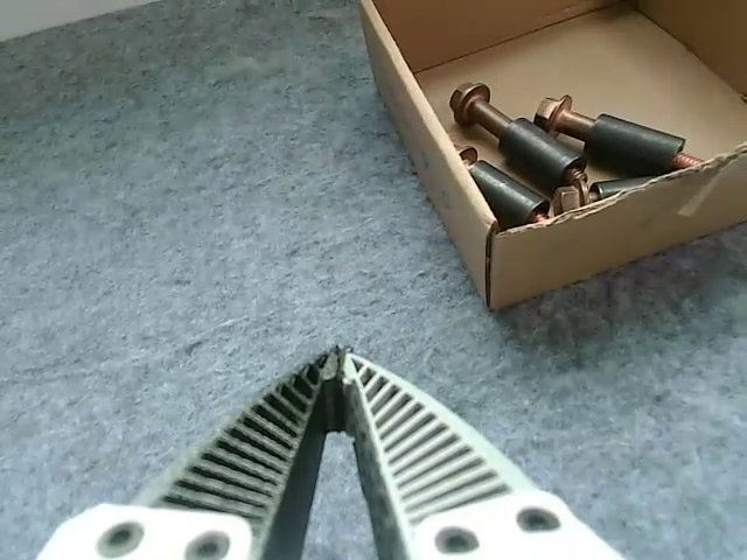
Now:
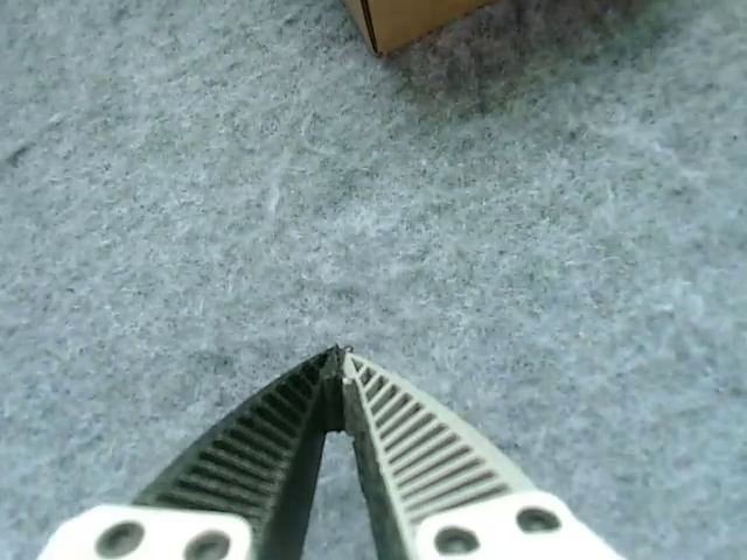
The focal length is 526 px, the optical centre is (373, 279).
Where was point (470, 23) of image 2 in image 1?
[568, 295]
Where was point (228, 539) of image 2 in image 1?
on the gripper
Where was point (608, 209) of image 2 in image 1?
[694, 470]
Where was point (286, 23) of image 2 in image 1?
[419, 276]
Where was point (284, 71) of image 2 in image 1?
[414, 311]
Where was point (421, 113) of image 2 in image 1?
[525, 361]
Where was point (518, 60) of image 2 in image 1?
[608, 328]
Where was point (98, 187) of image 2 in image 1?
[251, 382]
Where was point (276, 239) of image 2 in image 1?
hidden
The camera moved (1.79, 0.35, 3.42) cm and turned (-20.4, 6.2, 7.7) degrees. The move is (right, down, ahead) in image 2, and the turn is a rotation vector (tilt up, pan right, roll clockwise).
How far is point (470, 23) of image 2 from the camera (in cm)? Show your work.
In image 1: (568, 295)
Lens distortion: small
With the camera's turn undone = (568, 295) rotated by (20.4, -6.2, -7.7) degrees = (503, 81)
Parallax in y = 81 - 23 = 58 px
Pixels from centre = 81 - 279 = -198 px
Depth = (focal length * move down - pixels from centre * move ahead) / parallax = (526 * 0.35 - (-198) * 3.42) / 58 = (184.1 - (-677.16)) / 58 = 861.26 / 58 = 14.8 cm
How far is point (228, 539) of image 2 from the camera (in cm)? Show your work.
In image 1: it moves with the camera, so can't triangulate
Depth by eye ≈ 7.2 cm
